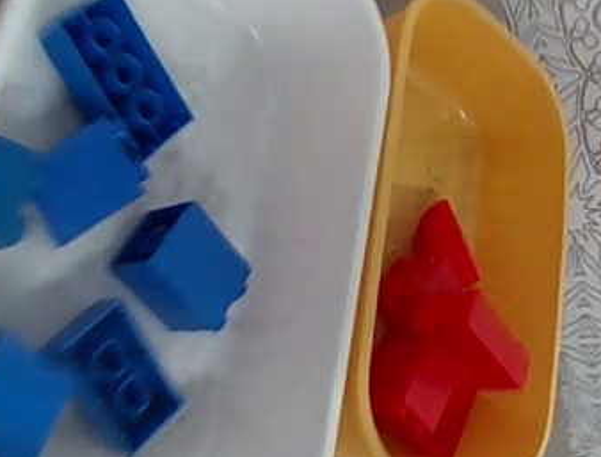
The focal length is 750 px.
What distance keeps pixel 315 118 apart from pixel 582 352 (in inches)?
14.48

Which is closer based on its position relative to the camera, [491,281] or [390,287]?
[390,287]

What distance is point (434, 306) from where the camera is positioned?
354mm

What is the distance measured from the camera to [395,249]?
0.411m

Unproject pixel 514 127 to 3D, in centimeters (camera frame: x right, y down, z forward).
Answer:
(13.0, -6.4, 44.3)

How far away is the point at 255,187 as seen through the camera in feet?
1.111

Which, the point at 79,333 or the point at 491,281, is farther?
the point at 491,281

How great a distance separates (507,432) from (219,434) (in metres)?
0.175

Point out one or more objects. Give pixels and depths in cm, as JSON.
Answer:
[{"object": "yellow bin", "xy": [463, 169], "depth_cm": 46.0}]

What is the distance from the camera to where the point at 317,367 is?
0.280m

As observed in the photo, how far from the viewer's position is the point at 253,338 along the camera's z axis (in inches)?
12.12

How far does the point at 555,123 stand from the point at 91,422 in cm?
31.6

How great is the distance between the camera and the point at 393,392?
1.161 feet

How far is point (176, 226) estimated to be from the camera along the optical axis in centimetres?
27.0

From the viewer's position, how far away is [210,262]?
0.279 meters

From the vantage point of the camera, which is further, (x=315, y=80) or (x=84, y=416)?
(x=315, y=80)

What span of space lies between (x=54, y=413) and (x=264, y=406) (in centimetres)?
9.1

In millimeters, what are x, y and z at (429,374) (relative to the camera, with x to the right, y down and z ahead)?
(63, 71, 360)
